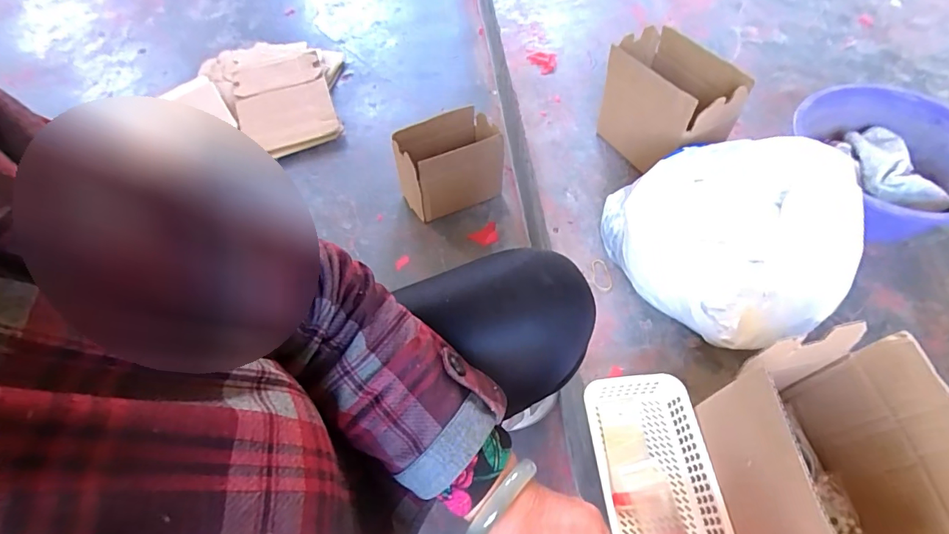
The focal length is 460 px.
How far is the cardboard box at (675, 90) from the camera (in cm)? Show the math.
Edge pixels: (610, 47), (736, 122)
True size ≈ 25.1 cm
Size in pixels = √((736 - 610)² + (122 - 47)²) = 147 px
Depth = focal length × true size / size in pixels = 460 × 25.1 / 147 = 78.5 cm
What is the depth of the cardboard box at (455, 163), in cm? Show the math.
Edge pixels: (398, 179), (504, 139)
True size ≈ 24.8 cm
Size in pixels = √((504 - 398)² + (179 - 139)²) = 113 px
Depth = focal length × true size / size in pixels = 460 × 24.8 / 113 = 101.0 cm
